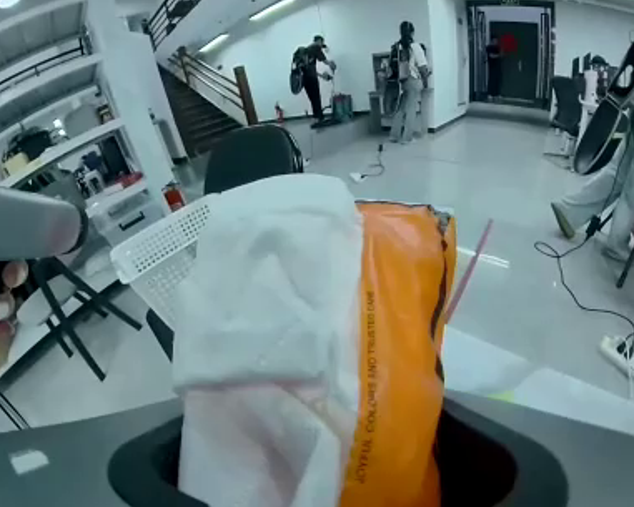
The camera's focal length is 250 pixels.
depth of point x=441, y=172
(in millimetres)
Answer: 2209 mm or so.
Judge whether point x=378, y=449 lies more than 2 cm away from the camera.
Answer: yes
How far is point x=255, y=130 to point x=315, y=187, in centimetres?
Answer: They're about 58.0 cm apart.
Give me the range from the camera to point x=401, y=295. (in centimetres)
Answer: Close to 8.1 cm.
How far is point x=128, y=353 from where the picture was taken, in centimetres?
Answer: About 109.5 cm.
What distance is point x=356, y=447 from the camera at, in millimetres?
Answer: That's 61 mm.
